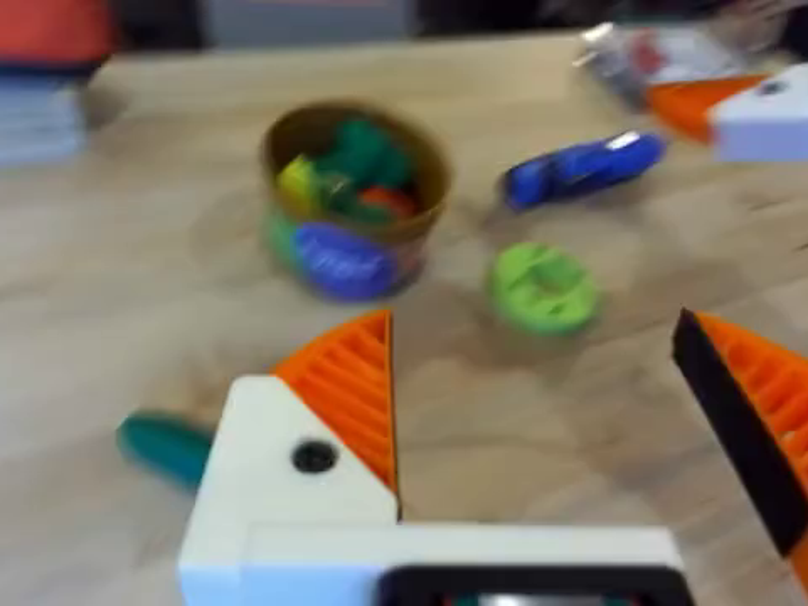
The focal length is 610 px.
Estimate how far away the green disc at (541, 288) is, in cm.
50.4
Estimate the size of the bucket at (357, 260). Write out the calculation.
Actual span: about 14.9 cm
Edges: (313, 286), (376, 109)
Apparent span = sqrt((376 - 313)^2 + (286 - 109)^2) = 188 px
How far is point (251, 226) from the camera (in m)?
0.506
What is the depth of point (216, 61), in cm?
64.2
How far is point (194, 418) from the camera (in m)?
0.395
